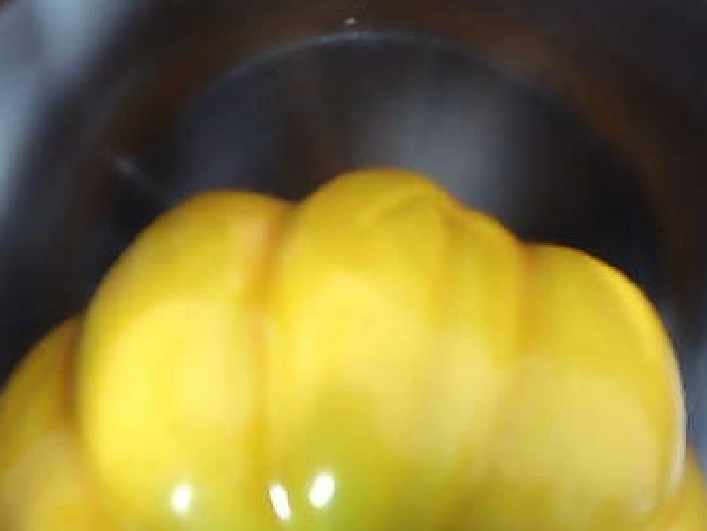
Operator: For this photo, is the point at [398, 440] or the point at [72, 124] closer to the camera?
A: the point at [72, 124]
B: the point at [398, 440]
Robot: B
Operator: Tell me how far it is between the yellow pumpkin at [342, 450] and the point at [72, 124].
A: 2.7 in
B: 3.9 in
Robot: B
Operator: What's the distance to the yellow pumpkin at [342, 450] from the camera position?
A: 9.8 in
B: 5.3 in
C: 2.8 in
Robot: C
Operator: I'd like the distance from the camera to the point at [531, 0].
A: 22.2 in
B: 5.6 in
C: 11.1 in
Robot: B
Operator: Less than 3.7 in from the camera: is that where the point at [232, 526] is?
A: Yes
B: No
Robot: A
